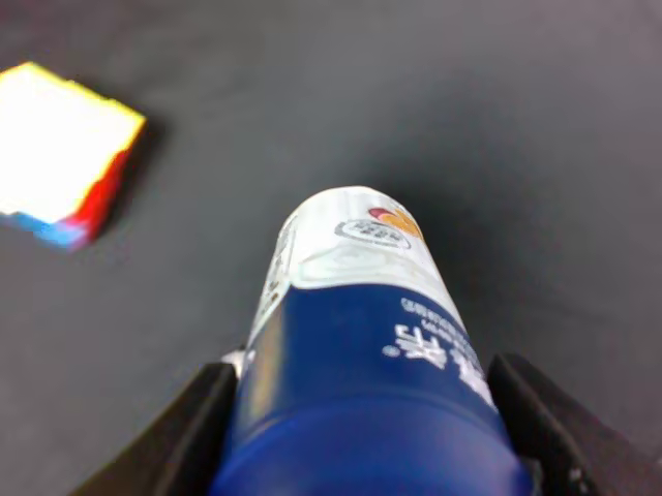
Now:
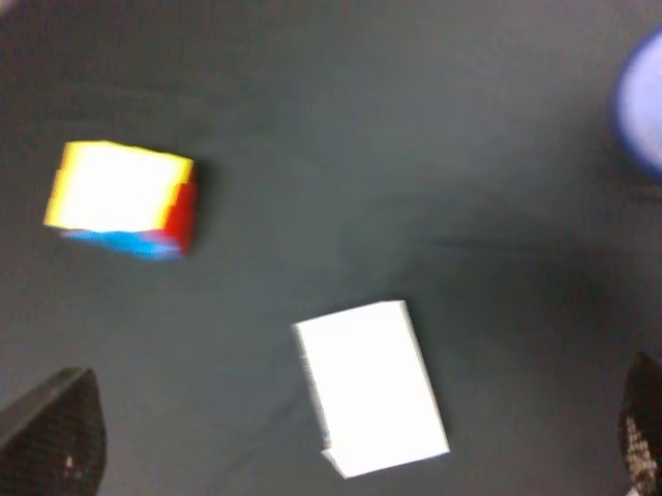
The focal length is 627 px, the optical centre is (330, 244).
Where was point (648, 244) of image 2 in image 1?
[648, 331]
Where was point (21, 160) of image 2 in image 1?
out of view
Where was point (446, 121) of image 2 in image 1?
[494, 146]
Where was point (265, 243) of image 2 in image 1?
[261, 238]
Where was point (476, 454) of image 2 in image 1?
out of view
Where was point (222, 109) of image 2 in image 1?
[250, 58]
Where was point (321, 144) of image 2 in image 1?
[354, 135]
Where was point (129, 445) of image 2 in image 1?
[38, 452]
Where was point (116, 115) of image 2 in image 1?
[113, 27]
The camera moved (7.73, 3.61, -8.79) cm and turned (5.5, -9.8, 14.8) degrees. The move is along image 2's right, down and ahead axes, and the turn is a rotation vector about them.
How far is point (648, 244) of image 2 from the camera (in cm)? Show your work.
Match in image 1: (648, 331)
Lens distortion: small
Corrected for the turn = (648, 331) rotated by (-5.5, 9.8, -14.8) degrees = (824, 296)
Parallax in x = 824 − 648 = 176 px
Pixels from centre = 824 − 330 = 494 px
Depth = (focal length × move right − pixels from centre × move ahead) ÷ parallax = (627 × 7.73 − 494 × (-8.79)) ÷ 176 = (4846.71 − (-4342.26)) ÷ 176 = 9188.97 ÷ 176 = 52.2 cm
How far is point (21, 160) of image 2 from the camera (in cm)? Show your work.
Match in image 1: out of view, so can't triangulate
Estimated depth ≈ 45.1 cm
